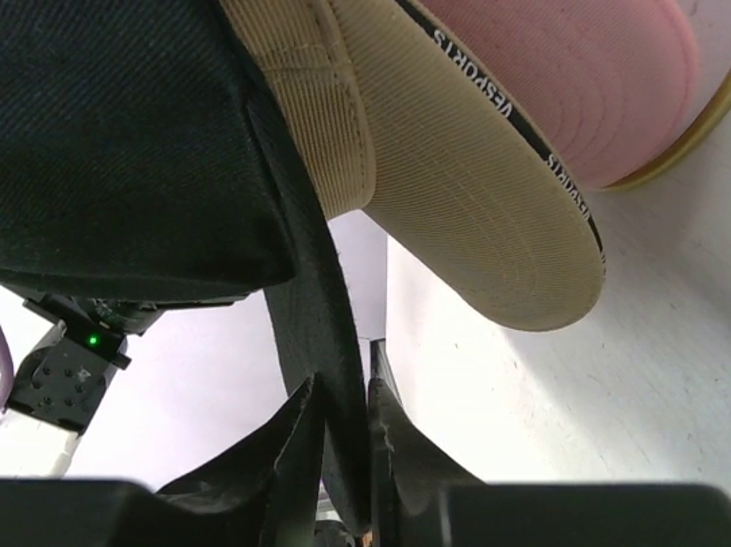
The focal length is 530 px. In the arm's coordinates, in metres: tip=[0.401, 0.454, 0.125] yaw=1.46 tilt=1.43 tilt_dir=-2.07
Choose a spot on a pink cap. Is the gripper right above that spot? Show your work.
Pink cap: pixel (602, 72)
Going straight down, the gripper lands at: (674, 361)
Error right in the picture: about -0.005 m
Error up in the picture: about 0.080 m
Picture right, in the arm's axes = (cos(yaw), sin(yaw)) = (cos(1.46), sin(1.46)) = (0.111, 0.994)
Picture up, in the arm's axes = (-sin(yaw), cos(yaw)) = (-0.994, 0.111)
Move = error right * picture right + error up * picture up = -0.005 * (0.111, 0.994) + 0.080 * (-0.994, 0.111) = (-0.080, 0.004) m
Goal = tip + move = (0.401, 0.454) + (-0.080, 0.004) = (0.321, 0.458) m
Length of the move = sqrt((-0.080)^2 + 0.004^2) = 0.080 m
Lined up (within 0.02 m)? 0.080 >= 0.02, so no
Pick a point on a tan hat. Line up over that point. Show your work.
Tan hat: pixel (410, 136)
Going straight down, the gripper lands at: (674, 361)
Error right in the picture: about 0.005 m, ignoring height (the point only appears left of the landing spot because of the viewpoint)
Error up in the picture: about 0.068 m
Picture right, in the arm's axes = (cos(yaw), sin(yaw)) = (cos(1.46), sin(1.46)) = (0.111, 0.994)
Picture up, in the arm's axes = (-sin(yaw), cos(yaw)) = (-0.994, 0.111)
Move = error right * picture right + error up * picture up = 0.005 * (0.111, 0.994) + 0.068 * (-0.994, 0.111) = (-0.067, 0.013) m
Goal = tip + move = (0.401, 0.454) + (-0.067, 0.013) = (0.334, 0.467) m
Length of the move = sqrt((-0.067)^2 + 0.013^2) = 0.068 m
Lined up to begin with (within 0.02 m)? 0.068 >= 0.02, so no
